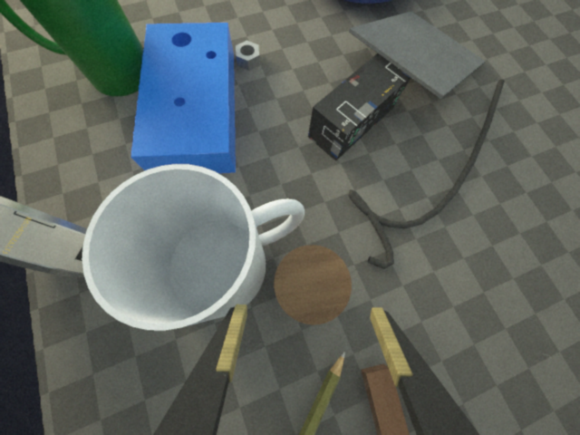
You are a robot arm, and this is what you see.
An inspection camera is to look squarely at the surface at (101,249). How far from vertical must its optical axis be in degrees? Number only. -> 90
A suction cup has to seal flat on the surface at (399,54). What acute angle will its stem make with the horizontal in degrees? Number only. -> 71
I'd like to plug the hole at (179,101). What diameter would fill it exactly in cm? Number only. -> 1.0
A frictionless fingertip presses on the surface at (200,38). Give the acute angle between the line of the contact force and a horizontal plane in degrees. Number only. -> 90
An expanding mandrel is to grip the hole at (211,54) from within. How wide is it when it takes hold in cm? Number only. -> 1.1
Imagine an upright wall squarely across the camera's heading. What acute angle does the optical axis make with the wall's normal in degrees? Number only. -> 72
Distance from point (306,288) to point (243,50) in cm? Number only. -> 28.2
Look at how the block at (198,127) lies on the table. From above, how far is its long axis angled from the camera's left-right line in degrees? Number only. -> 86
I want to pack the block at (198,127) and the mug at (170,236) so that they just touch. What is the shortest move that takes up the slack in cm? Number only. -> 4.9
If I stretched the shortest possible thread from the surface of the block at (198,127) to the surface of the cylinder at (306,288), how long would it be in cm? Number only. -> 10.7
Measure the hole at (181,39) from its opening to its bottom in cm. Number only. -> 1.3
